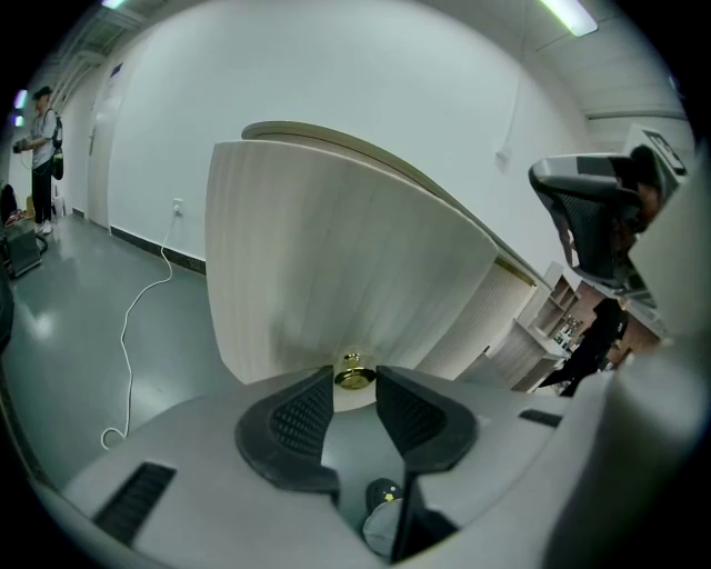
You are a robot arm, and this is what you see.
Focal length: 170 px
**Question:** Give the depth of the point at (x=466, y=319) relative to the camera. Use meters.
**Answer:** Maybe 0.632 m.

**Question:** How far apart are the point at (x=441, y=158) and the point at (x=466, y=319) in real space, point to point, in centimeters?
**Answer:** It comes to 82.2 cm.

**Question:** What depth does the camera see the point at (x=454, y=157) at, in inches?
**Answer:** 27.4 in from the camera.

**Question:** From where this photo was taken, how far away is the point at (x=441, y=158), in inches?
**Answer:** I'd estimate 27.8 in.

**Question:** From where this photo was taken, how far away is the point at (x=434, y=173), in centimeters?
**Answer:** It's 74.5 cm away.

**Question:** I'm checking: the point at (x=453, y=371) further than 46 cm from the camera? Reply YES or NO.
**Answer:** YES

